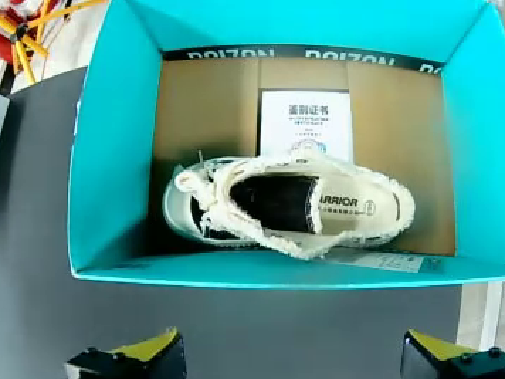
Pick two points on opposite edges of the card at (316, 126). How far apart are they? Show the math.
Physical size ~ 11.1 cm
Edge pixels: (260, 126), (351, 126)
Size in pixels = 351 - 260 = 91 px
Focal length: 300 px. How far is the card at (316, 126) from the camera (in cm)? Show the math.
Depth = focal length * physical size / size in pixels = 300 * 11.1 / 91 = 36.6 cm
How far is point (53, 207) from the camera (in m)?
0.347
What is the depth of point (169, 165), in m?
0.344
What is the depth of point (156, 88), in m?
0.334
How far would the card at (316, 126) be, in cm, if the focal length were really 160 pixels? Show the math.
Depth = focal length * physical size / size in pixels = 160 * 11.1 / 91 = 19.5 cm
